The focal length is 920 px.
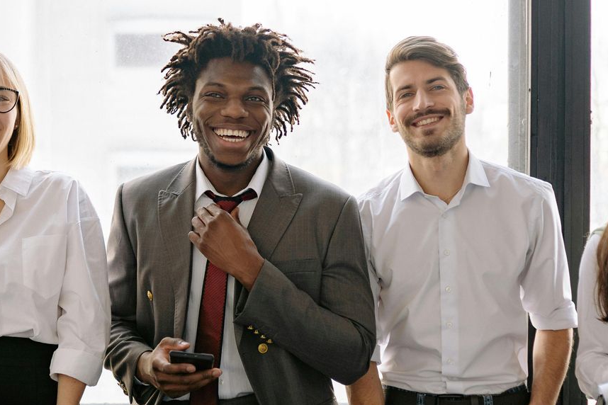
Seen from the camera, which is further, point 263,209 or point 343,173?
point 343,173

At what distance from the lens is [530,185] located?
9.32ft

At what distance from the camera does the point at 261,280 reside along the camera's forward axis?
92.8 inches

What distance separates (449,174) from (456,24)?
70 centimetres

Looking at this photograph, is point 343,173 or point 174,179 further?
point 343,173

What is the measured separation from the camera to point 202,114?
2.56 meters

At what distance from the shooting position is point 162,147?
3.17 meters

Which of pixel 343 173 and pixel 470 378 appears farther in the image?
pixel 343 173

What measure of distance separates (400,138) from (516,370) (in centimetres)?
92

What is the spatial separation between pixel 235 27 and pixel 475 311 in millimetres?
1064

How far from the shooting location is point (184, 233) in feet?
8.36

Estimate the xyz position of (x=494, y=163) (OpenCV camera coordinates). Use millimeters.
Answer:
(593, -123, 3045)

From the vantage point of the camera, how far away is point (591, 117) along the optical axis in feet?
10.7

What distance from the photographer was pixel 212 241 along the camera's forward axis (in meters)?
2.39

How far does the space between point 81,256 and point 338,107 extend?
3.71ft

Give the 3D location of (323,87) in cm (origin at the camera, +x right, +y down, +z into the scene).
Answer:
(6, -39, 320)

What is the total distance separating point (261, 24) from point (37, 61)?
32.6 inches

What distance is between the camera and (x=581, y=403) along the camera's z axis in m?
3.25

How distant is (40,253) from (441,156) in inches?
46.5

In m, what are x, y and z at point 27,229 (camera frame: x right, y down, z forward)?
(-0.77, 0.07, 2.47)

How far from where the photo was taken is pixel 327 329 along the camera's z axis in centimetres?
240
